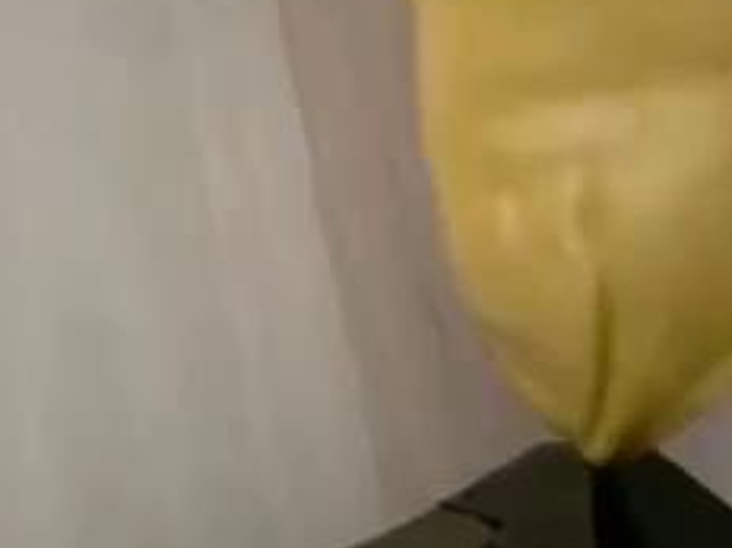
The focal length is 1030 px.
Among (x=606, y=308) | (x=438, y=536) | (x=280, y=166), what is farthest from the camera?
(x=280, y=166)

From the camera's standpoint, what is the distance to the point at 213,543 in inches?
4.38

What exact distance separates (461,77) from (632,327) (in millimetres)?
31

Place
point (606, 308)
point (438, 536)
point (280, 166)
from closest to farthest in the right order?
point (438, 536) → point (606, 308) → point (280, 166)

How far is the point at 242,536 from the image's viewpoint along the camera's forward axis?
110 mm

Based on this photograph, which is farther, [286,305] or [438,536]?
[286,305]

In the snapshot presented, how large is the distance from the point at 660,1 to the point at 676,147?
1.5 centimetres

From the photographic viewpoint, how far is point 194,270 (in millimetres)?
117

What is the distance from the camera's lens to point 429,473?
0.347ft

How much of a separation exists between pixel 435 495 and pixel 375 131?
0.04m

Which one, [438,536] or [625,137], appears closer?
[438,536]

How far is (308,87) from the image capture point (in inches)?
4.70

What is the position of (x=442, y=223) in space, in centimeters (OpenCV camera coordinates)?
(0.9, -0.5, 11.0)

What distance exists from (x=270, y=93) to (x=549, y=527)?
2.63 inches

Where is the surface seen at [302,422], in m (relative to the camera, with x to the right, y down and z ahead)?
(-0.006, 0.016, 0.110)

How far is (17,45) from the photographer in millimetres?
130

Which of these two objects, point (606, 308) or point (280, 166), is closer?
point (606, 308)

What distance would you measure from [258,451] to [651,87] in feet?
0.18

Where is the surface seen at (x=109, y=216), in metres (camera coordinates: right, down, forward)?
(-0.029, -0.007, 0.123)

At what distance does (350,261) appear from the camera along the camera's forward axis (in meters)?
0.11

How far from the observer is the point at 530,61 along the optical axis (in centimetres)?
10.2

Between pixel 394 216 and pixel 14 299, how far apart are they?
4.6 centimetres

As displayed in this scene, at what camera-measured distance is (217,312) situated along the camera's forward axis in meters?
0.12
